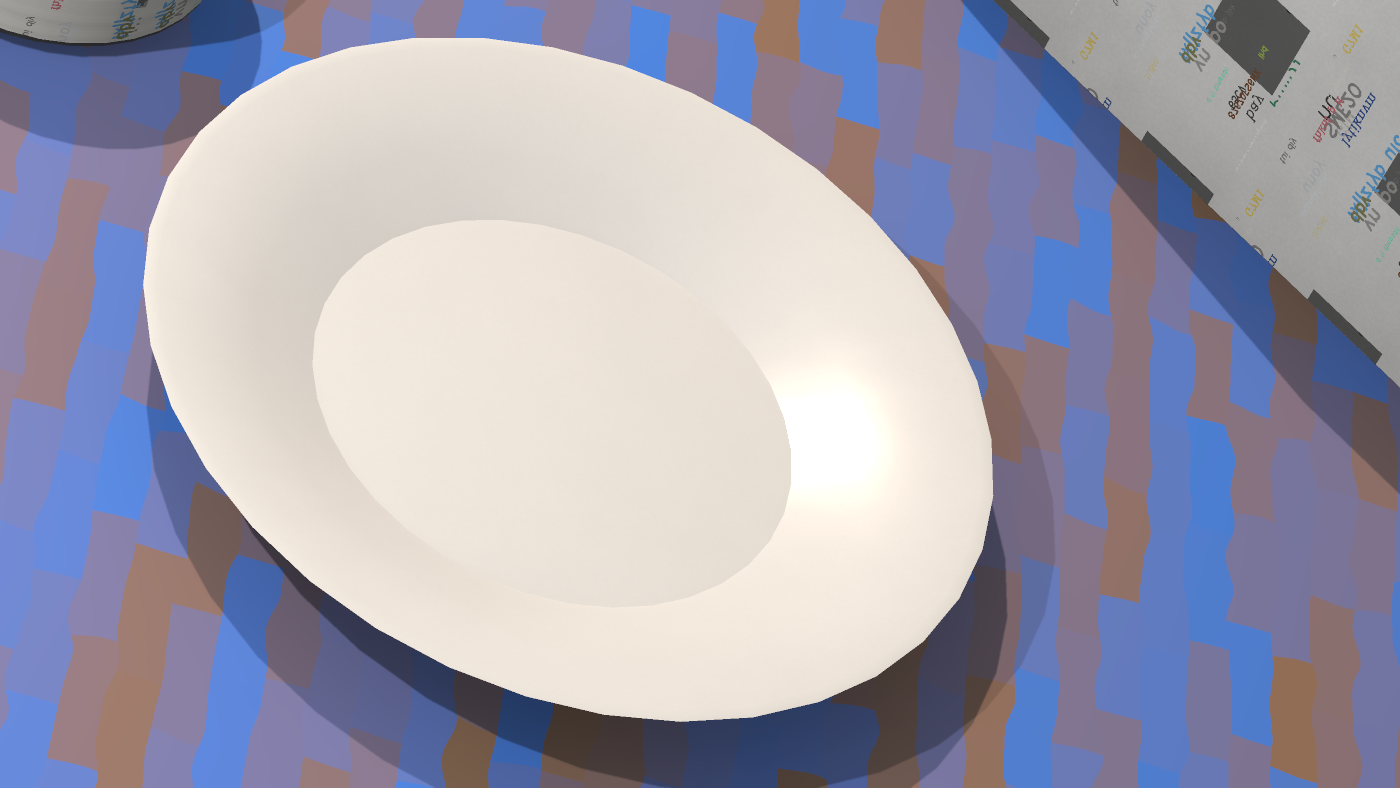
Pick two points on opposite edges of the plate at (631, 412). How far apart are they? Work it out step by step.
Actual span: about 19.2 cm
Edge pixels: (174, 169), (963, 589)
Span in the image = sqrt((963 - 174)^2 + (589 - 169)^2) = 894 px
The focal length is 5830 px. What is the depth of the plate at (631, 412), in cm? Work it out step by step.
Depth = focal length * actual span / span in the image = 5830 * 19.2 / 894 = 125.2 cm
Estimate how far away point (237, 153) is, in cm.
126.5
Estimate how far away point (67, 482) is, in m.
1.209
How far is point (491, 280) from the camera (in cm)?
128.5
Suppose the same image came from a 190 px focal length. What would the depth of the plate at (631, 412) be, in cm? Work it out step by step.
Depth = focal length * actual span / span in the image = 190 * 19.2 / 894 = 4.1 cm
